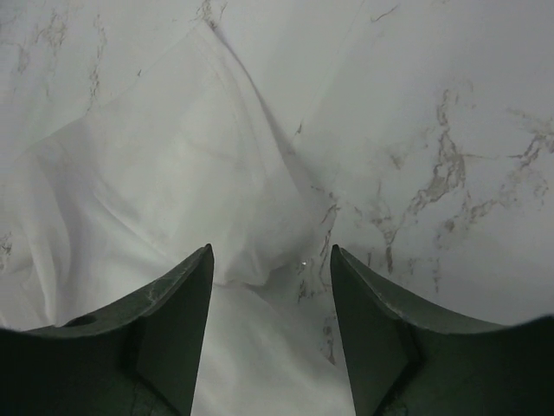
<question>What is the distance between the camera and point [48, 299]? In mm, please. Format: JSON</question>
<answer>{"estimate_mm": 232}</answer>
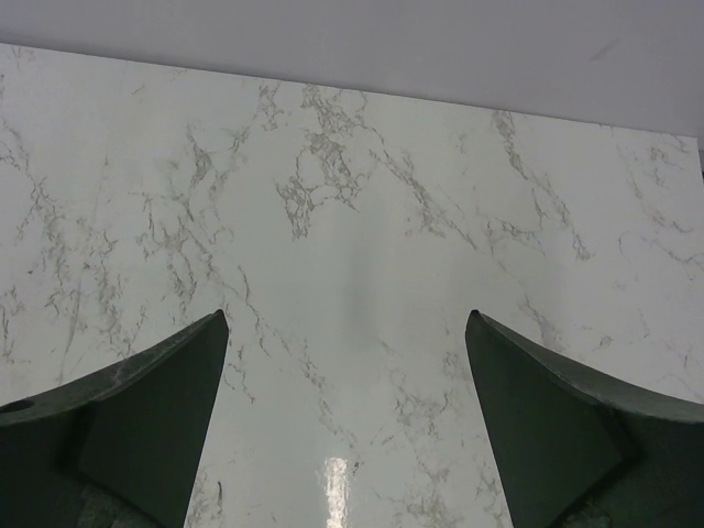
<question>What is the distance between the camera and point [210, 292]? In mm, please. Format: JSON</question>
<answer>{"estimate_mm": 313}</answer>
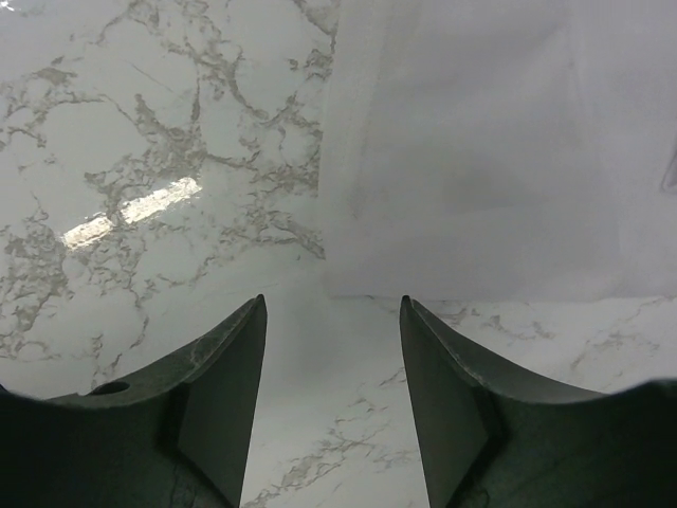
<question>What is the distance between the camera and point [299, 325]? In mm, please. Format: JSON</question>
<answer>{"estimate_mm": 187}</answer>
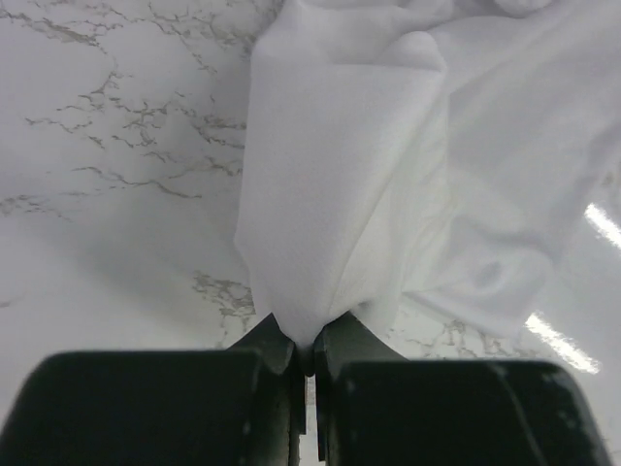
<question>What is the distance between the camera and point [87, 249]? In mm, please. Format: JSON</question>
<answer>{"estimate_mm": 217}</answer>
